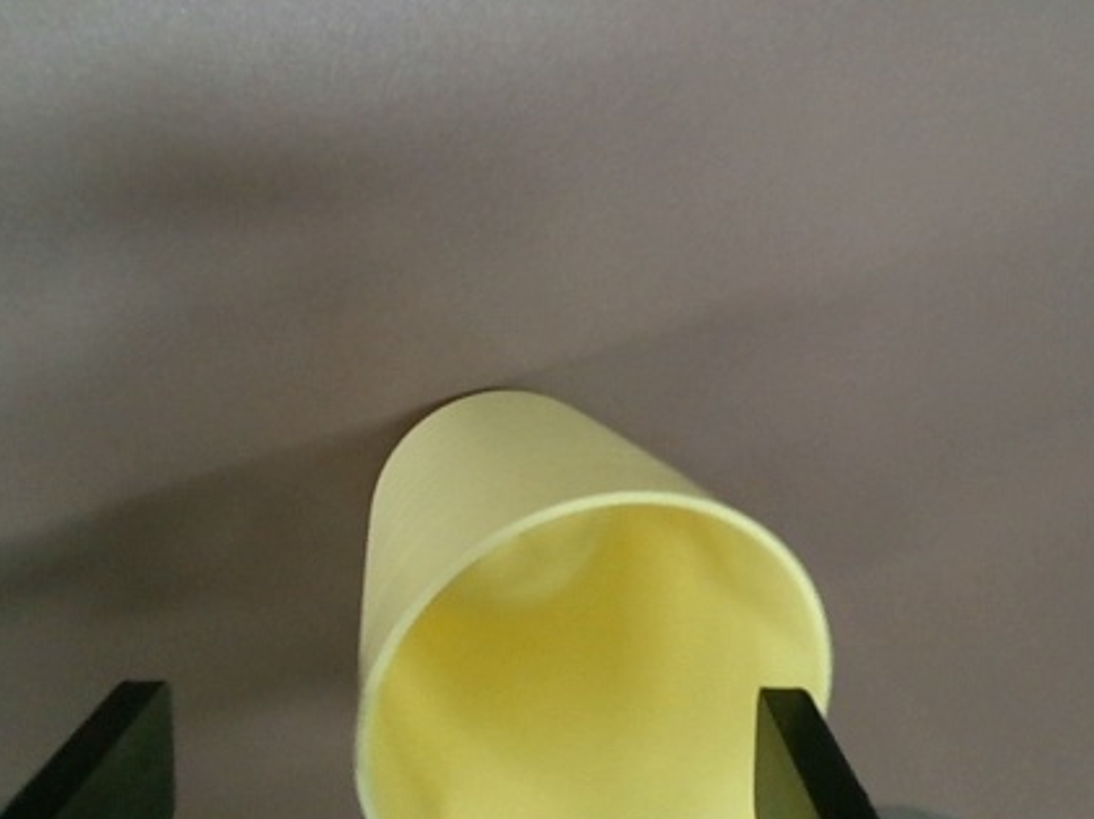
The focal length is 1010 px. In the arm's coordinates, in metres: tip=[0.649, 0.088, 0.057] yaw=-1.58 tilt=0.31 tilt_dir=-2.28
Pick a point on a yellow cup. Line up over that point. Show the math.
Yellow cup: pixel (579, 623)
Where the gripper would land: (410, 504)
Gap right in the picture ≈ 0.035 m
Gap up in the picture ≈ -0.025 m
Picture right, in the arm's axes = (cos(yaw), sin(yaw)) = (cos(-1.58), sin(-1.58)) = (-0.009, -1.000)
Picture up, in the arm's axes = (-sin(yaw), cos(yaw)) = (1.000, -0.009)
Move = gap right × picture right + gap up × picture up = 0.035 × (-0.009, -1.000) + (-0.025) × (1.000, -0.009) = (-0.025, -0.035) m
New position = tip + move = (0.649, 0.088) + (-0.025, -0.035) = (0.624, 0.053) m
Distance to move = √((-0.025)² + (-0.035)²) = 0.043 m
Lined up before the move (within 0.02 m)? 0.043 ≥ 0.02, so no
